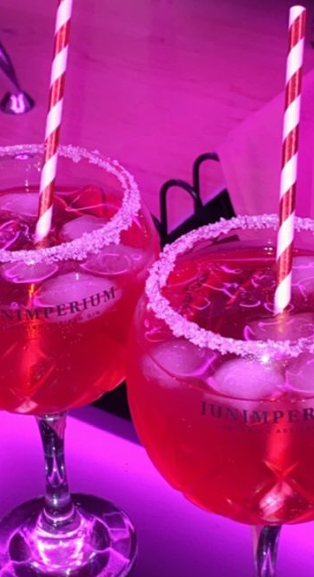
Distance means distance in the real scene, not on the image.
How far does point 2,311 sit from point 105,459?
25 centimetres

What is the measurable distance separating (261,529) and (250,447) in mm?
120

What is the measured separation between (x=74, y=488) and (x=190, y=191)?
0.41 m

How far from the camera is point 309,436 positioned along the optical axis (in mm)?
620

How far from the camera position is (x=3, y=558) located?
2.73 ft

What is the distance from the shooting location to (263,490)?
25.4 inches

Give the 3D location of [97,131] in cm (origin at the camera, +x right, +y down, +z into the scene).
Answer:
(-11, -30, 238)

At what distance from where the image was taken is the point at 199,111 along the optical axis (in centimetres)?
246

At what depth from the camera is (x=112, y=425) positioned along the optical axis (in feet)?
3.11

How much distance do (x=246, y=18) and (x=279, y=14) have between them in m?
0.08

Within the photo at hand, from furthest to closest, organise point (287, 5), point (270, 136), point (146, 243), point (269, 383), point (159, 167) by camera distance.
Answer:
point (287, 5) → point (159, 167) → point (270, 136) → point (146, 243) → point (269, 383)

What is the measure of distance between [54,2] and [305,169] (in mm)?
2059

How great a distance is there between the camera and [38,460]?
92 cm

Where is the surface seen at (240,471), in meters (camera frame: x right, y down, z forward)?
(0.04, 0.09, 0.64)

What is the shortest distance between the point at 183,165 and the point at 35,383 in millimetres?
1542

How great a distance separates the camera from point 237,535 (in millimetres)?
856

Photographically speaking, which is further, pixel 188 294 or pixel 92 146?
pixel 92 146

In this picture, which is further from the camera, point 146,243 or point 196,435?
point 146,243

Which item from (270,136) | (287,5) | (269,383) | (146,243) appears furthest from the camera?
(287,5)

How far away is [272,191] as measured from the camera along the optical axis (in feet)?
3.35

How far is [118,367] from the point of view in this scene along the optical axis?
0.76 meters

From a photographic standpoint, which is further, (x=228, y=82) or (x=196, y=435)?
(x=228, y=82)

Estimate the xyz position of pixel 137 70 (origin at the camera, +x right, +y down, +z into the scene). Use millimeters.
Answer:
(-42, -463, 2636)
